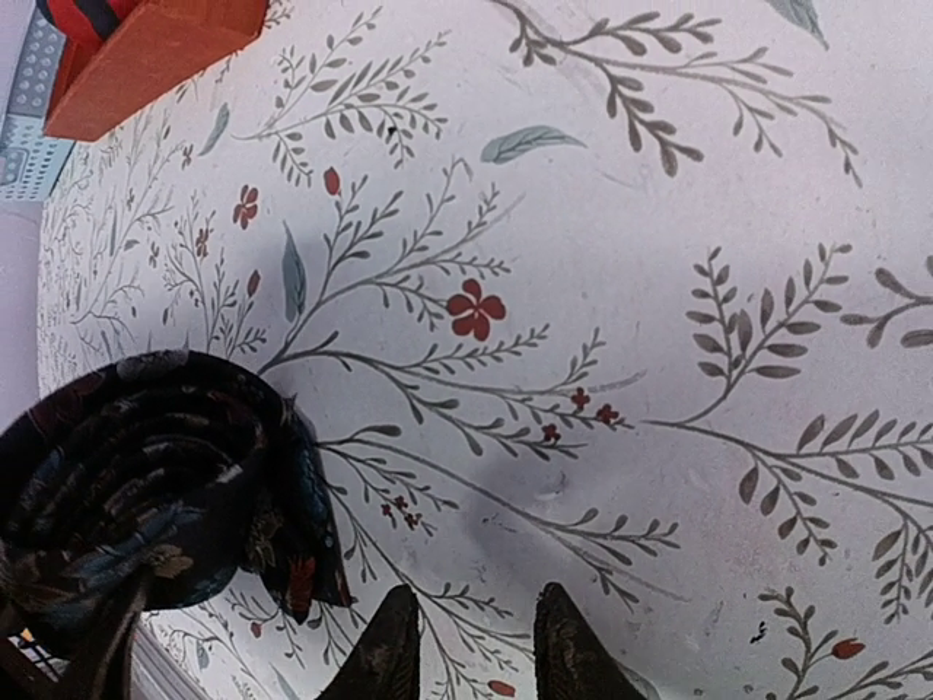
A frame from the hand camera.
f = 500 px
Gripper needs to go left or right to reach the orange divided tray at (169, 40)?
left
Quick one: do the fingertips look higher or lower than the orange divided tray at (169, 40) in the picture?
lower
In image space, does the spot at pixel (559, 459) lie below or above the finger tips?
above
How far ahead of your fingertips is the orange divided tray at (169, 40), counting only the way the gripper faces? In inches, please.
5.1
